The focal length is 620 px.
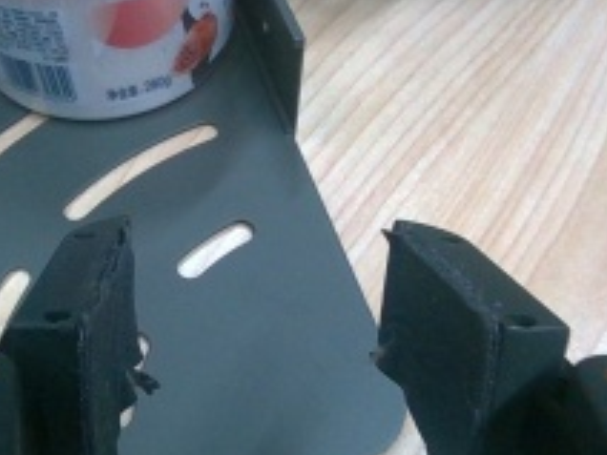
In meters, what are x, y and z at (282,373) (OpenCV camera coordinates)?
(-0.006, 0.037, 0.158)

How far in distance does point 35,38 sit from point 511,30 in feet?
0.552

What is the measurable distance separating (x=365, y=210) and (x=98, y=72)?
0.295 ft

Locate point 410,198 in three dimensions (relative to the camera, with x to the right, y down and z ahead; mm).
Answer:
(31, -8, 196)

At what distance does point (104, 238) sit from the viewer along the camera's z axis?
3.68 inches

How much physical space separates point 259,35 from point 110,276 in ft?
0.480

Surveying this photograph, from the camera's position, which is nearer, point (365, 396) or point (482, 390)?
point (482, 390)

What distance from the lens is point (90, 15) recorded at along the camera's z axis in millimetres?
165

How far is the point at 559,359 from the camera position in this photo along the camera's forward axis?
0.080m

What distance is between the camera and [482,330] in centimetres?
8.1

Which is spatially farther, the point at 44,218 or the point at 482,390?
the point at 44,218

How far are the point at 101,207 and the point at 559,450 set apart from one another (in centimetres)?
14.4

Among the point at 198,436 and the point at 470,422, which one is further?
the point at 198,436

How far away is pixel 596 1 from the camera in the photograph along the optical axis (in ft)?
0.842

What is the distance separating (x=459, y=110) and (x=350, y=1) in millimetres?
65

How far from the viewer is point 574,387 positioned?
7.6 cm

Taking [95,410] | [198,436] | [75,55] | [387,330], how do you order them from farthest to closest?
[75,55], [198,436], [387,330], [95,410]

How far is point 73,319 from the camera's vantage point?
7.1 centimetres

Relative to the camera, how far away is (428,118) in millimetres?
215

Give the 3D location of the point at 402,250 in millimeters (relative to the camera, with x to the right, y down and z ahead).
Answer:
(15, 4, 103)

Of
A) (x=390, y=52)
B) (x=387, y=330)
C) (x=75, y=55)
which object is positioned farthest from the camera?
(x=390, y=52)

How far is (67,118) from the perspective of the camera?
19.7 cm

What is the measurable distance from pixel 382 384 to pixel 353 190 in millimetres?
62
